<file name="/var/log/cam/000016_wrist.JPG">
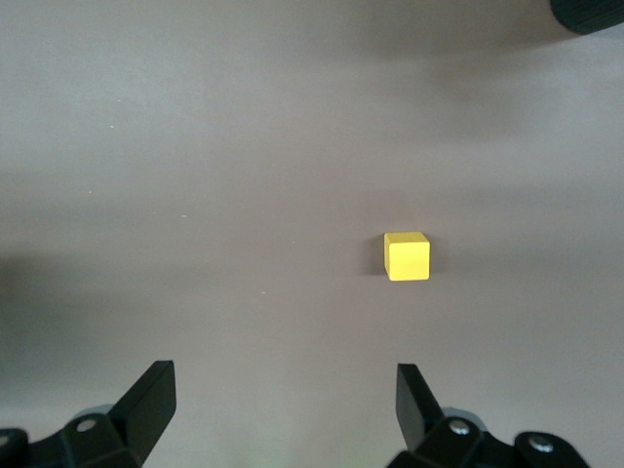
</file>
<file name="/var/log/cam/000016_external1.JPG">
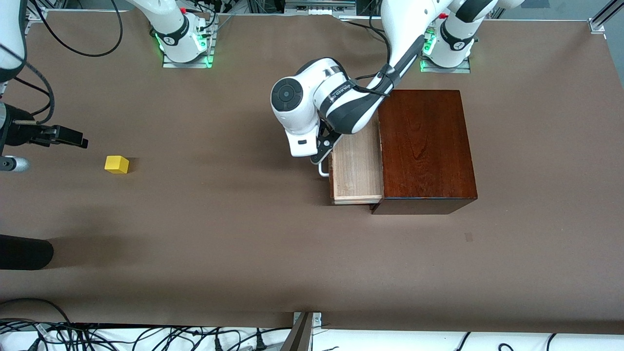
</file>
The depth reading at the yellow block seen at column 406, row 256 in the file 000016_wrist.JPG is 46.2 centimetres.
